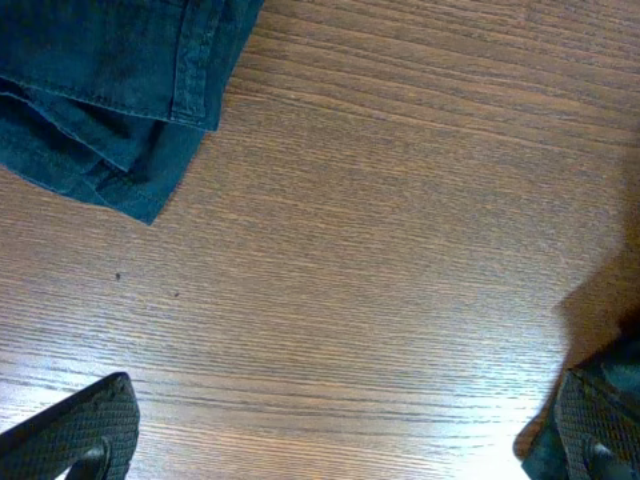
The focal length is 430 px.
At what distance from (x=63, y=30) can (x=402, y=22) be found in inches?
5.23

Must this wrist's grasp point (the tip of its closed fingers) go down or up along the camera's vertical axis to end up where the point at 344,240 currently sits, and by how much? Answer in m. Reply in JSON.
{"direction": "up", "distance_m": 0.034}

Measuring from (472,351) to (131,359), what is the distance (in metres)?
0.18

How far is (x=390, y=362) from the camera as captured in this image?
0.23m

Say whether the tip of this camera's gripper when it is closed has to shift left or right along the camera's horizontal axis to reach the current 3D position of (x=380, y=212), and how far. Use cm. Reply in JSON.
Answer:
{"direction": "right", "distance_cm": 2.4}

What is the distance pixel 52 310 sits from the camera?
228mm

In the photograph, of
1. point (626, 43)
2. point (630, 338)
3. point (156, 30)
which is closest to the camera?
point (156, 30)

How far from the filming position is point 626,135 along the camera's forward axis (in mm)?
193

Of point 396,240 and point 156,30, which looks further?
point 396,240

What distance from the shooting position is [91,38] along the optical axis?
0.16m

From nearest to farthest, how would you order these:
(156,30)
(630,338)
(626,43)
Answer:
(156,30), (626,43), (630,338)

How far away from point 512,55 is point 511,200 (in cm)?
6.6

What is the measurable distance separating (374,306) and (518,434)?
0.370 ft

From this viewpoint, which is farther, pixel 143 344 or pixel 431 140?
pixel 143 344

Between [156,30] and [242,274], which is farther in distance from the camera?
[242,274]

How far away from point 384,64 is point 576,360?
0.18m

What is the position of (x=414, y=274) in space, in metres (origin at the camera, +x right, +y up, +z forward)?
(0.047, -0.017, 0.214)

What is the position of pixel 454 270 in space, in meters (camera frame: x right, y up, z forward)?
(0.067, -0.015, 0.213)

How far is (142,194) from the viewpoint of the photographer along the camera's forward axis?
0.20 meters

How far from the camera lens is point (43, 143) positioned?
18.3 centimetres

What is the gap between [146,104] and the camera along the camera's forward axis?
0.16 meters

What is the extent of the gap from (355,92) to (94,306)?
16.7 centimetres

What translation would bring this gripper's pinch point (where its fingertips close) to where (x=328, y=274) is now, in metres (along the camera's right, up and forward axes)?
(-0.001, 0.017, 0.122)

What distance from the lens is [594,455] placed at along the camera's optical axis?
0.260 feet

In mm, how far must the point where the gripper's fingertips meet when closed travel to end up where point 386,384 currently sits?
145

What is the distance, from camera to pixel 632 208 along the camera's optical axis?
0.20 m

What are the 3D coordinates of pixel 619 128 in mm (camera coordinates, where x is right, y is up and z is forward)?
(141, 53, 193)
